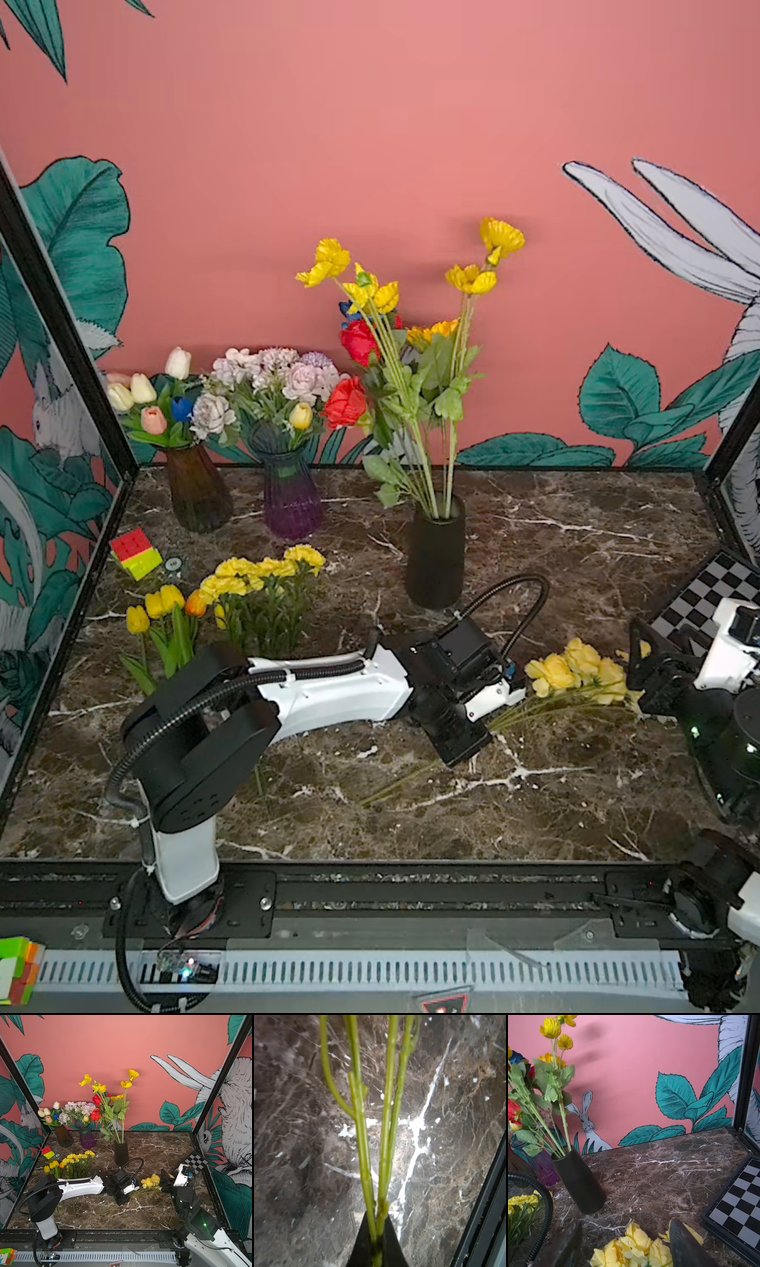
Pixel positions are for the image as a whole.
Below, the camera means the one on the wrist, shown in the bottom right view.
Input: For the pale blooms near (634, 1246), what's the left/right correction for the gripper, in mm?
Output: The horizontal offset in the image from the tool tip to the pale blooms near (634, 1246) is 17mm to the right.
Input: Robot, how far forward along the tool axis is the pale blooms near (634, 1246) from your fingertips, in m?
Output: The fingertips would draw even with the pale blooms near (634, 1246) after a forward move of 0.091m.
